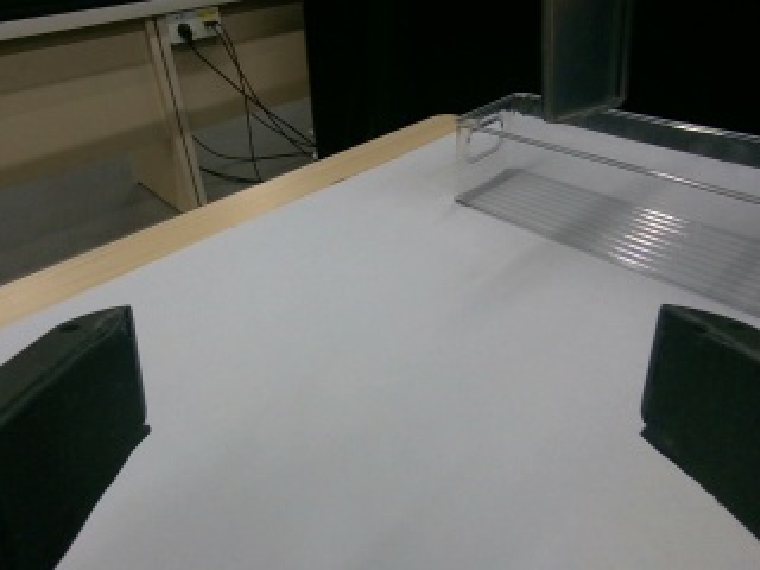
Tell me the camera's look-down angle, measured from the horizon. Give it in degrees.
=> ~35°
